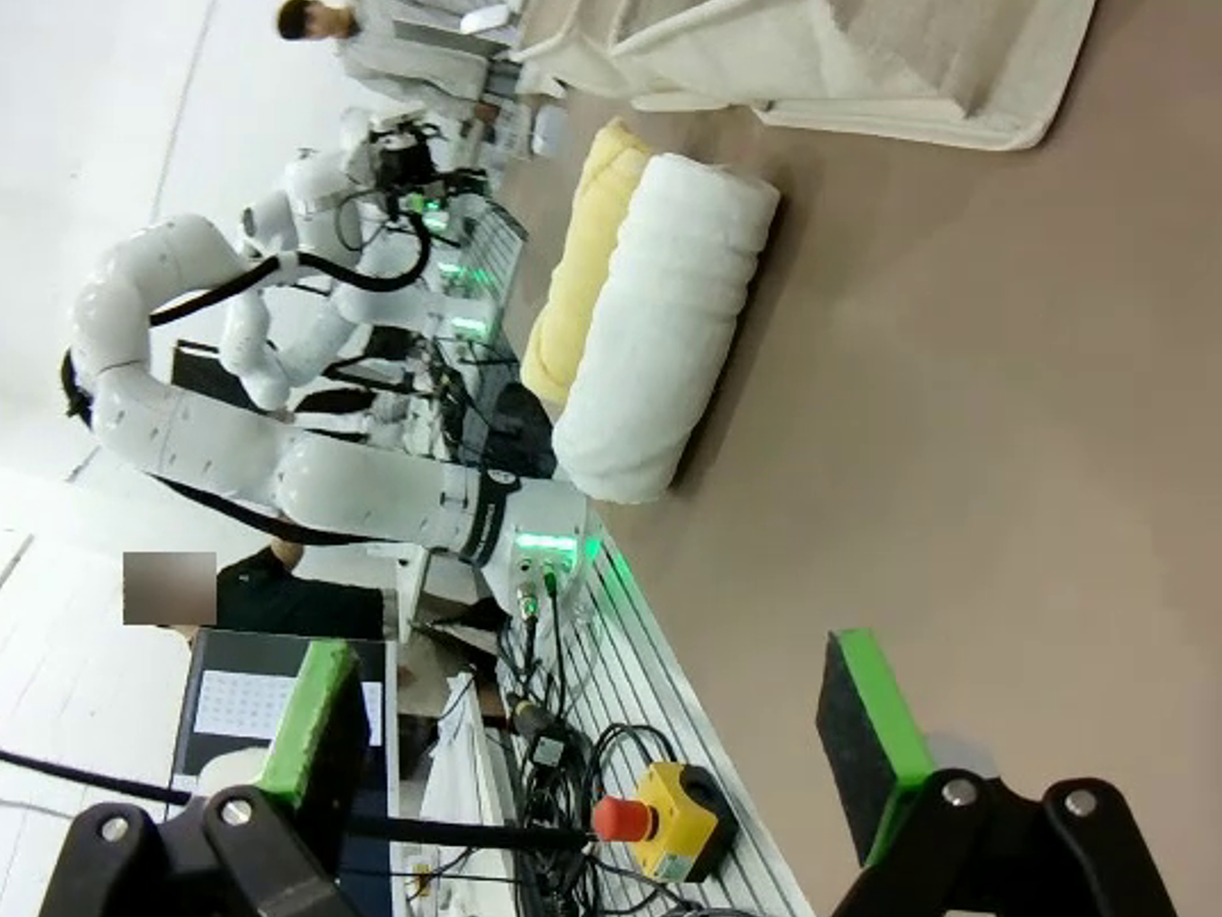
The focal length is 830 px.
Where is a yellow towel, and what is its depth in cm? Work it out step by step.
Location: (616, 163)
Edge pixels: (536, 393), (628, 130)
Apparent size = √((628 − 536)² + (393 − 130)²) = 279 px
Actual size ≈ 21.6 cm
Depth = focal length × actual size ÷ apparent size = 830 × 21.6 ÷ 279 = 64.3 cm
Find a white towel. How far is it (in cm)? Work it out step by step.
Location: (691, 233)
Edge pixels: (605, 499), (714, 170)
Apparent size = √((714 − 605)² + (499 − 170)²) = 347 px
Actual size ≈ 20.4 cm
Depth = focal length × actual size ÷ apparent size = 830 × 20.4 ÷ 347 = 48.8 cm
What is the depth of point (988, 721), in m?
0.256
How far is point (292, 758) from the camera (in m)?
0.111
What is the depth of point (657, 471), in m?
0.499
